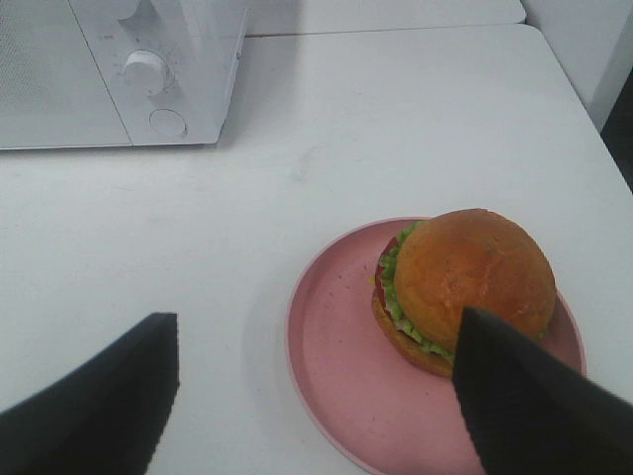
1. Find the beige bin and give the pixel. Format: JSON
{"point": null}
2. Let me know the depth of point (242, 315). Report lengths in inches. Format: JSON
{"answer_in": 16.1}
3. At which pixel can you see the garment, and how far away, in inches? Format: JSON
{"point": null, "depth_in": null}
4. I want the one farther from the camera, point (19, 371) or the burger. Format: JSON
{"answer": "point (19, 371)"}
